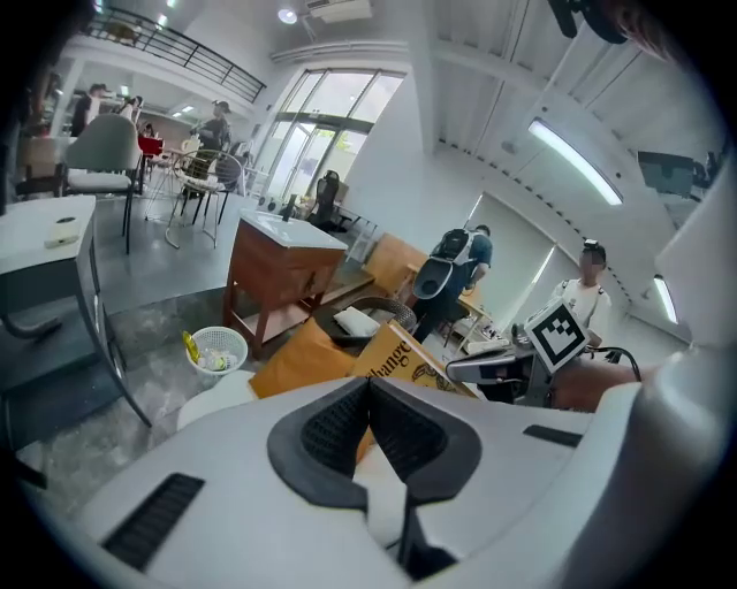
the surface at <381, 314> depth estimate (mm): 1251
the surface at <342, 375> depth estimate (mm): 661
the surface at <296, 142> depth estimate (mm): 3386
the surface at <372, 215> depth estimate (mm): 3038
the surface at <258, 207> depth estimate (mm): 2655
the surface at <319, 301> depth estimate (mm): 1456
